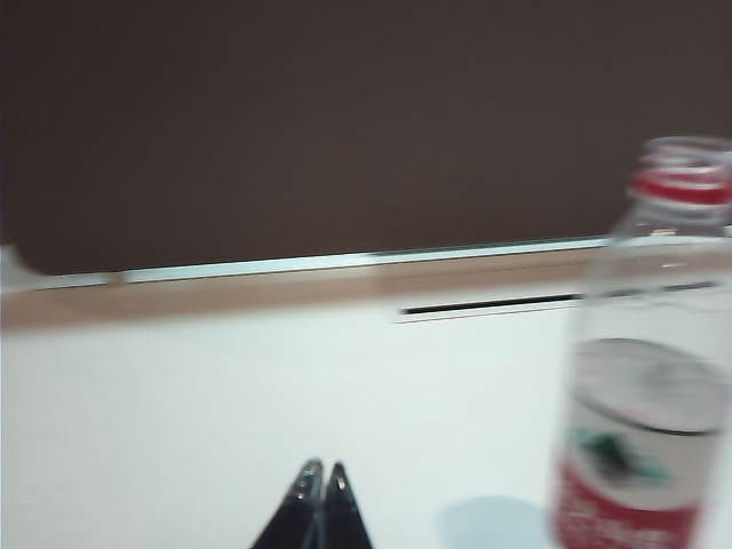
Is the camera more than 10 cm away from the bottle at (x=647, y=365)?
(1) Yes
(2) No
(1) Yes
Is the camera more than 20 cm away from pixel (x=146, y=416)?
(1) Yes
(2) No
(1) Yes
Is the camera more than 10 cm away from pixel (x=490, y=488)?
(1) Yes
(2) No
(1) Yes
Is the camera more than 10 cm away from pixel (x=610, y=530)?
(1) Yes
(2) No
(1) Yes
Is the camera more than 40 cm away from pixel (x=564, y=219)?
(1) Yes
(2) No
(1) Yes
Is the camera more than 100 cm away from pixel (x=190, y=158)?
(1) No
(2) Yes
(1) No
